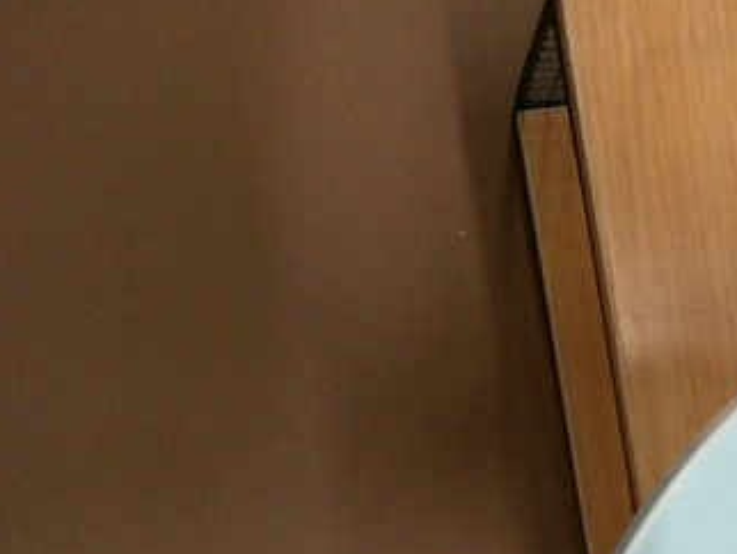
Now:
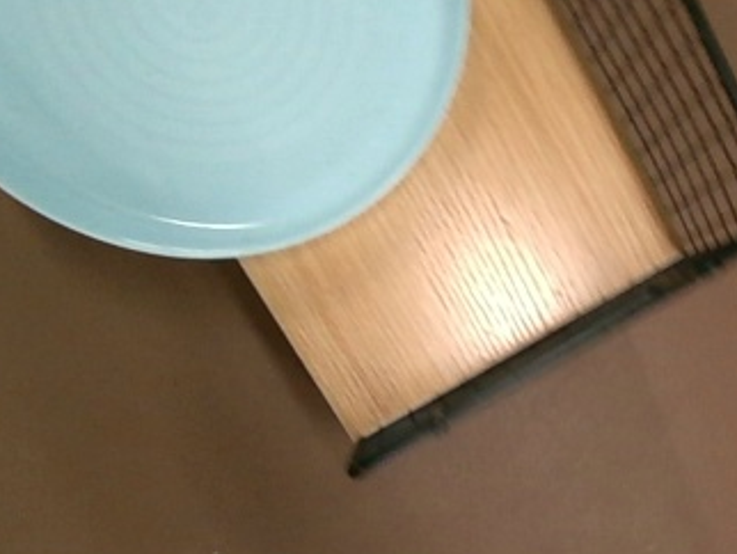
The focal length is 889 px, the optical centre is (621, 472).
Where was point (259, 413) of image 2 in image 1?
out of view
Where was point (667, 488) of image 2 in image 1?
out of view
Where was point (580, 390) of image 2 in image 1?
out of view
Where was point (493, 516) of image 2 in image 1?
out of view
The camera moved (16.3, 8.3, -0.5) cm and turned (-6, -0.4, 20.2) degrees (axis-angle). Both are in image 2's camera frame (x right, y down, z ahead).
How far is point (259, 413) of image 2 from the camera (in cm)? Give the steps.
Same point in image 1: out of view, so can't triangulate
Depth by eye: about 47.7 cm
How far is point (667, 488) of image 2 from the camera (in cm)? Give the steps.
Same point in image 1: out of view, so can't triangulate
Depth by eye: about 53.7 cm
